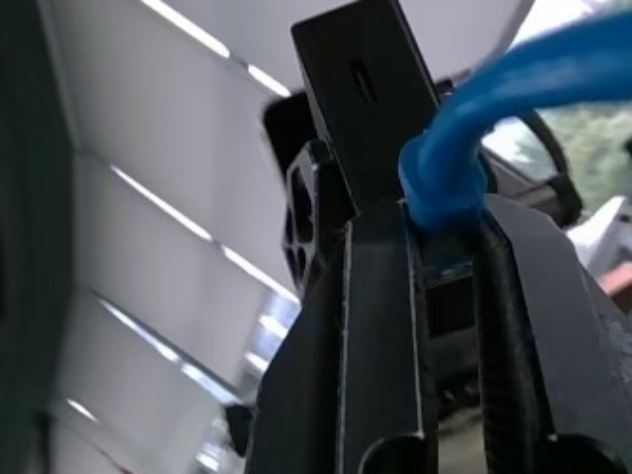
Prompt: Is pixel 412,61 nearer to the camera than pixel 585,306, or the other way round?
a. pixel 412,61 b. pixel 585,306
Response: b. pixel 585,306

Prompt: Out of pixel 308,84 and pixel 549,383, which one is the farther away?
a. pixel 308,84 b. pixel 549,383
Response: a. pixel 308,84

Prompt: What is the distance between the camera and pixel 625,404?
a. 10 millimetres b. 19 millimetres c. 34 millimetres d. 61 millimetres
Response: d. 61 millimetres

Prompt: Need depth of pixel 410,311 from the camera.
a. 71 millimetres b. 40 millimetres
Response: a. 71 millimetres

